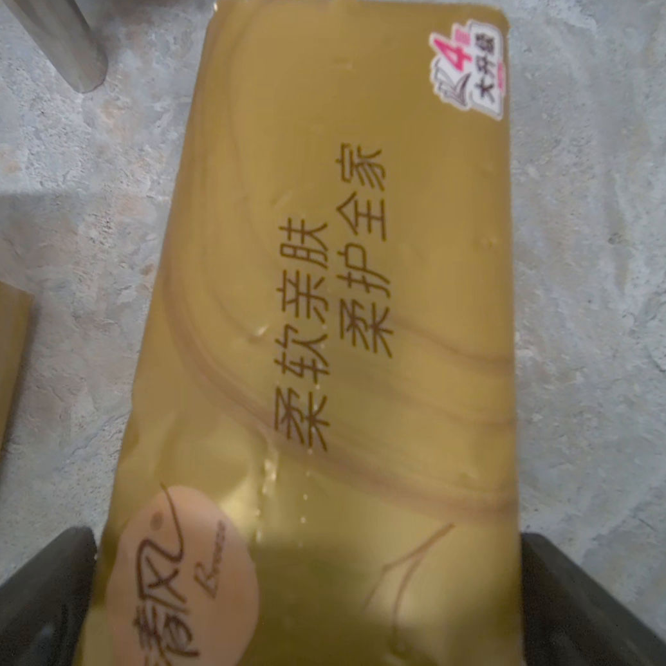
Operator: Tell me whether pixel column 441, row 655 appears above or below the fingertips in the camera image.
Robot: In the camera image, pixel column 441, row 655 is below the fingertips.
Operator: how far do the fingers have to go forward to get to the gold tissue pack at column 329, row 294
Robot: Close to 1.5cm.
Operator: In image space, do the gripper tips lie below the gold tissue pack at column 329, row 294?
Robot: Yes.
